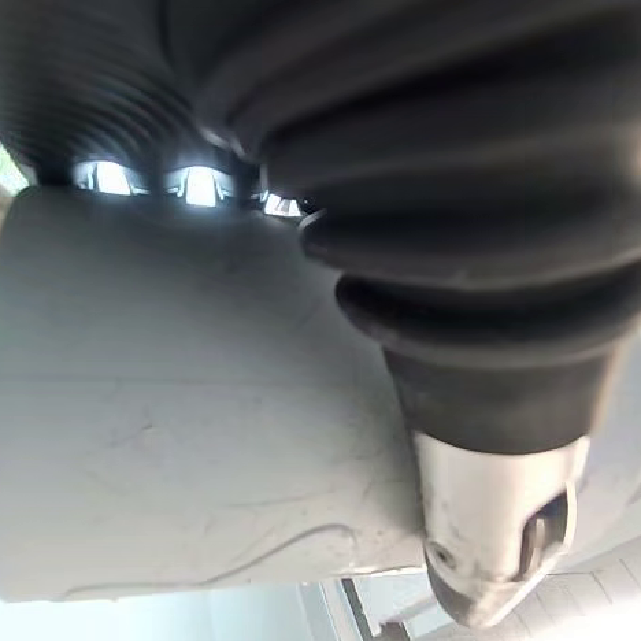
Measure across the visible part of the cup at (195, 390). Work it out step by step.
Physical size ≈ 7.9 cm
Opposite edges: (190, 209), (202, 588)
Apparent size = sqrt((202 - 190)^2 + (588 - 209)^2) = 379 px
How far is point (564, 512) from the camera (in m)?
0.07
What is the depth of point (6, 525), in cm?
7.0
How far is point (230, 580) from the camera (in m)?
0.09
